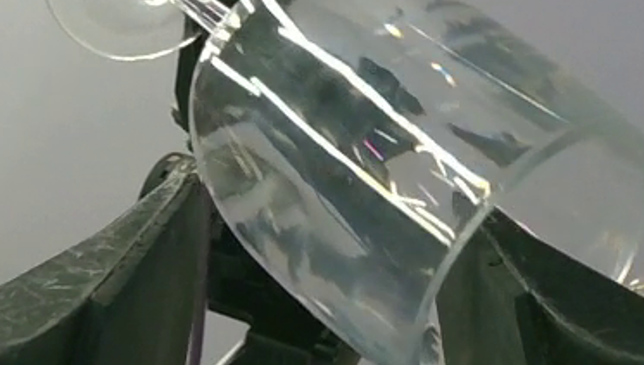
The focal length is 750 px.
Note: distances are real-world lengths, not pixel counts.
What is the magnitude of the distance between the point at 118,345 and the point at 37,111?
0.799 meters

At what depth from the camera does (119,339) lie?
0.088m

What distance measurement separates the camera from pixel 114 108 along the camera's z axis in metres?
0.812

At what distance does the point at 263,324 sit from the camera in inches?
15.76

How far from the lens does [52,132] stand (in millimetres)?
826

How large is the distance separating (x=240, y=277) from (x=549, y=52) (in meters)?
0.486

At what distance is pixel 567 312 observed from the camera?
8.1 centimetres

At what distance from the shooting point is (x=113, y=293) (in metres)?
0.088

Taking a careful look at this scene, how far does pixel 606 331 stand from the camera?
7.4cm

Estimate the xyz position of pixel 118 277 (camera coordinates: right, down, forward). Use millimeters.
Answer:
(-25, 11, 93)

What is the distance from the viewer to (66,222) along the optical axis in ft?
2.751

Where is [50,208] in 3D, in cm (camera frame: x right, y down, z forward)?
(-29.9, 2.7, 83.8)

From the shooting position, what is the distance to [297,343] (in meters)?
0.395

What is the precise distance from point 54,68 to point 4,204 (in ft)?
0.537

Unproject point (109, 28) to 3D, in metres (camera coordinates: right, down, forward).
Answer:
(-0.078, -0.057, 0.273)

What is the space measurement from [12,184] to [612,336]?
0.853 m

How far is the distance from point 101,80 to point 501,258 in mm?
768
